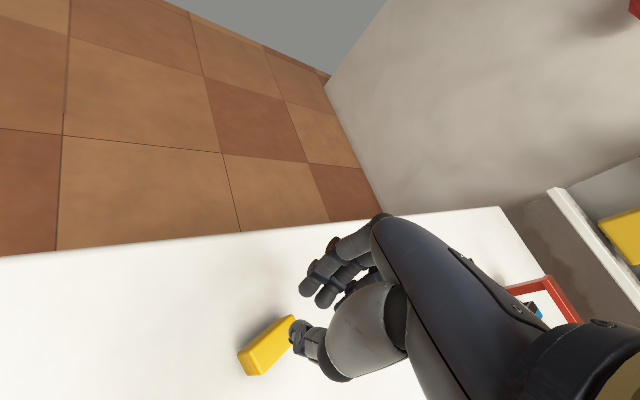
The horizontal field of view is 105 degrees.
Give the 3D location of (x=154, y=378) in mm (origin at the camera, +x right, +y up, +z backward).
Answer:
(-133, -143, -197)

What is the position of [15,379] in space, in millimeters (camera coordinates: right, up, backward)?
(-198, -117, -160)

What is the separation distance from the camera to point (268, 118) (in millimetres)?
1721

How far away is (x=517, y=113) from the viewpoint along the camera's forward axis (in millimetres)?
1329

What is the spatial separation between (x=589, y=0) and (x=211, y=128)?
6.344ft

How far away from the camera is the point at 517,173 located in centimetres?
133.3

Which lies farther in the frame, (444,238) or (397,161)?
(397,161)

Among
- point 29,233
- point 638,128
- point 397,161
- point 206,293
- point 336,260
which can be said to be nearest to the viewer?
point 336,260

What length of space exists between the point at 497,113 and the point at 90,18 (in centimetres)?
225.1

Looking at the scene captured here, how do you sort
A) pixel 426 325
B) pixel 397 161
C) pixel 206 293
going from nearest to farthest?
pixel 426 325, pixel 206 293, pixel 397 161

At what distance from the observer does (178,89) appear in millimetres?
1381

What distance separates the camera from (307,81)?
235.3 cm

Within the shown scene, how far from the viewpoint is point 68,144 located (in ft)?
3.06

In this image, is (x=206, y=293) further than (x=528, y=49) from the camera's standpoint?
No

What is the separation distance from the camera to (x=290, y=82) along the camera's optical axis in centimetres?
215.3

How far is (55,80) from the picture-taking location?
3.355 feet

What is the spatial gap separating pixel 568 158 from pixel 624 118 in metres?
0.23

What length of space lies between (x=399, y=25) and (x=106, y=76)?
74.57 inches

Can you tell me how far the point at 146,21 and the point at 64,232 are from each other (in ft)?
4.61

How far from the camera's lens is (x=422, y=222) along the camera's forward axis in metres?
0.59

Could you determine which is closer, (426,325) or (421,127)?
(426,325)

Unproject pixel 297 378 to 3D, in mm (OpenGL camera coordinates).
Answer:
(-24, -188, -258)

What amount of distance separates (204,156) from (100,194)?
45.9 centimetres
